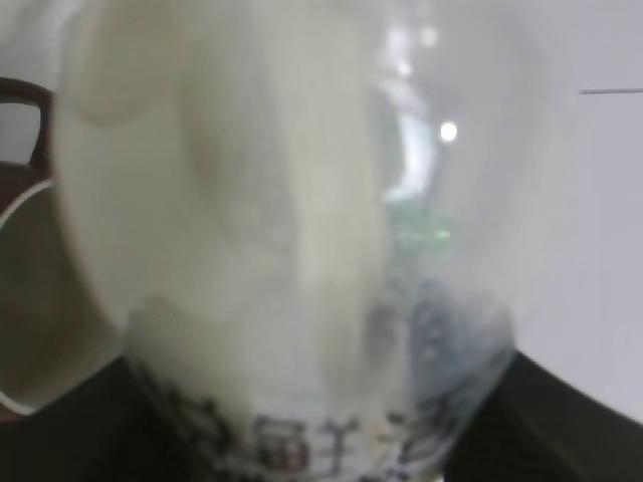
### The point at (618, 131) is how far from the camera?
33.0 centimeters.

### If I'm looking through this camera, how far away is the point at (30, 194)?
13.3 centimeters.

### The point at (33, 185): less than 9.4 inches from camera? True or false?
True.

